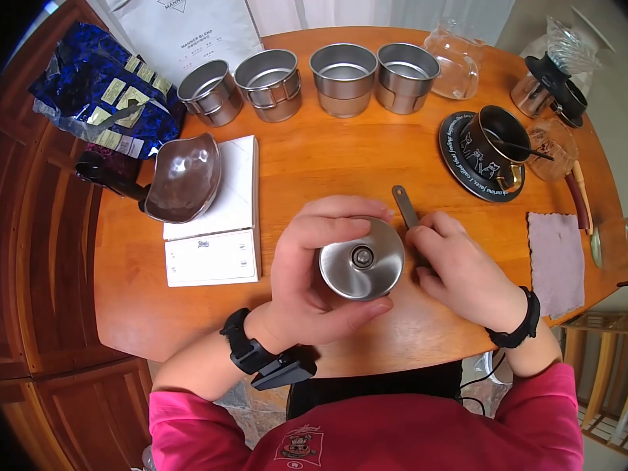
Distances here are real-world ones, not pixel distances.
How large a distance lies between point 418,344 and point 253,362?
0.600 ft

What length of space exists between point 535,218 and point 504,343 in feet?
0.67

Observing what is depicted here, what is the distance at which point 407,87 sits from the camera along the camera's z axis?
25.6 cm

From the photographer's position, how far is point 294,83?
0.26 m

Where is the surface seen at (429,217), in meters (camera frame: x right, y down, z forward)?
(0.116, -0.019, 0.224)

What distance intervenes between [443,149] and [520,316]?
0.722 feet

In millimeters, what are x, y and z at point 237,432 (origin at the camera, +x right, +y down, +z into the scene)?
(-100, 237, 211)

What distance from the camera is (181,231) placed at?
276 millimetres

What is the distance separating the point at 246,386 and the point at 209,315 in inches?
37.35

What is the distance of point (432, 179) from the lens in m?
0.27

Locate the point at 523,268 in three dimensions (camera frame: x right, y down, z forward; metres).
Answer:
(0.284, 0.042, 0.236)

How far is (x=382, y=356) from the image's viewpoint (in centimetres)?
26.0

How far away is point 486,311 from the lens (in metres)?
0.16

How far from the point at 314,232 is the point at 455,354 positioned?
24.6 cm

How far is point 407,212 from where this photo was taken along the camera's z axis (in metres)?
0.27

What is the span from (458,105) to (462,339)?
34.4cm

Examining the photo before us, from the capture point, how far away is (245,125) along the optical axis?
1.099 ft

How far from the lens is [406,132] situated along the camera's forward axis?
29.3 cm
